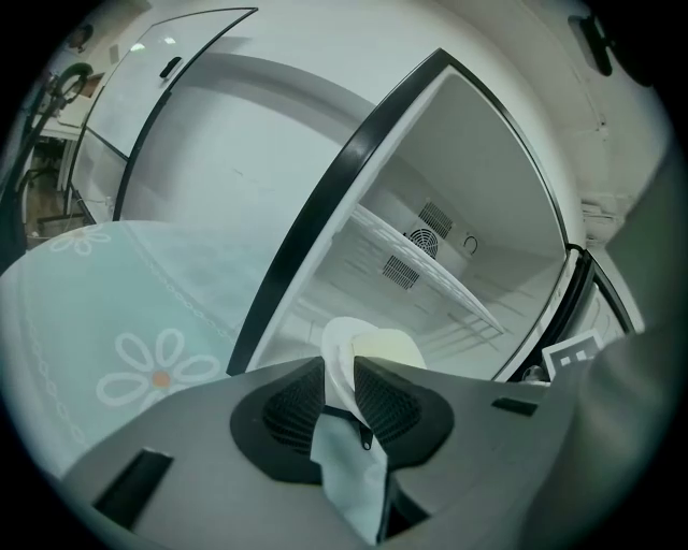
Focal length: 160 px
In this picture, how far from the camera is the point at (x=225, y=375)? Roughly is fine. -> 17 cm from the camera.
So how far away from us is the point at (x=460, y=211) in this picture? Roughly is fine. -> The camera is 31 cm from the point at (x=460, y=211).
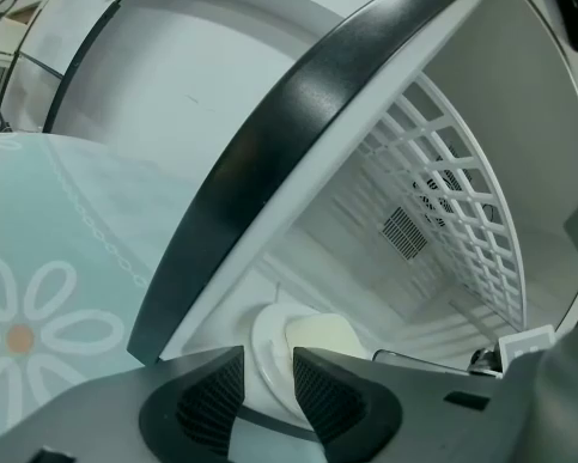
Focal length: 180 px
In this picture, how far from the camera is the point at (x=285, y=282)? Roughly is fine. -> 25 cm from the camera.
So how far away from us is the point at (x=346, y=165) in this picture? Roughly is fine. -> The camera is 25 cm from the point at (x=346, y=165).
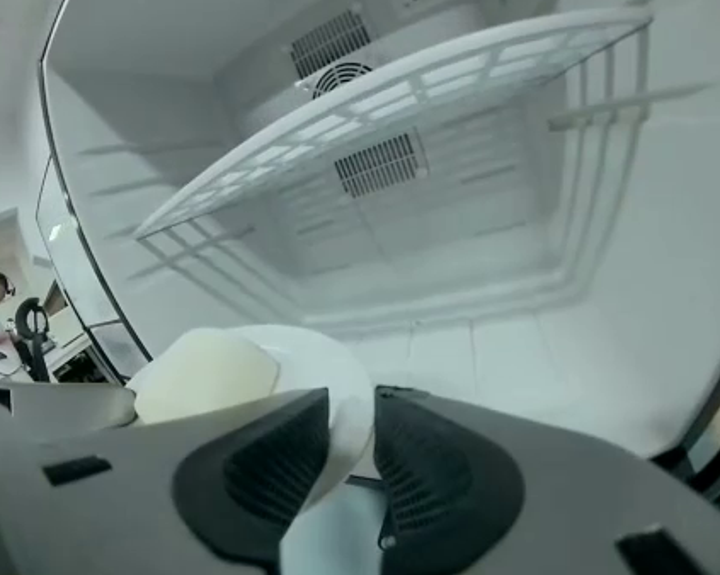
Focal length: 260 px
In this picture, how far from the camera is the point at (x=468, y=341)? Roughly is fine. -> 24 cm from the camera.
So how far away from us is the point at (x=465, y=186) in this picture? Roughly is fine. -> The camera is 24 cm from the point at (x=465, y=186).
